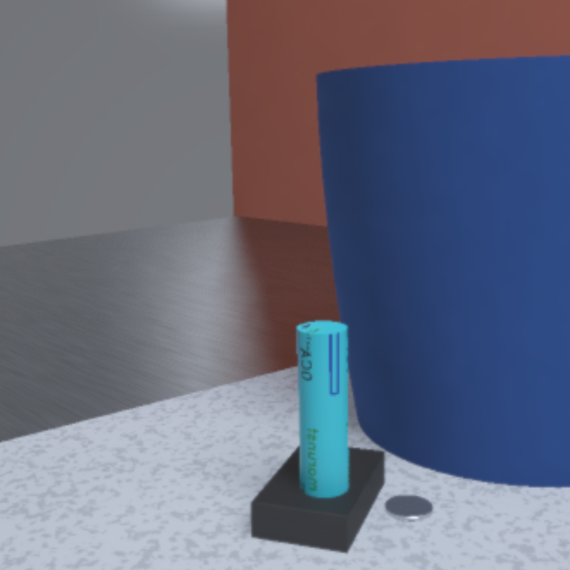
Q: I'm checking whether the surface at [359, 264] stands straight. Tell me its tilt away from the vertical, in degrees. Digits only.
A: 7
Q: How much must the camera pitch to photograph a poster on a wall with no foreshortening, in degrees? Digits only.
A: 12
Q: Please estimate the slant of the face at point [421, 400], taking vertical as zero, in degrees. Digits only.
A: 9
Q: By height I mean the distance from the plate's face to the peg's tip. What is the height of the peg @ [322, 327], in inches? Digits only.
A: 2.6
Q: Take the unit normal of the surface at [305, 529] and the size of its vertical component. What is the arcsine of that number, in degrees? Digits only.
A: 0
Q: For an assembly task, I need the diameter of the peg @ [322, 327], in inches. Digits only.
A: 0.8
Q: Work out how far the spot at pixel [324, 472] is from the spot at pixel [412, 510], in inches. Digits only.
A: 1.8
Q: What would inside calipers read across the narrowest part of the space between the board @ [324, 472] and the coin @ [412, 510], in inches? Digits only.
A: 0.2
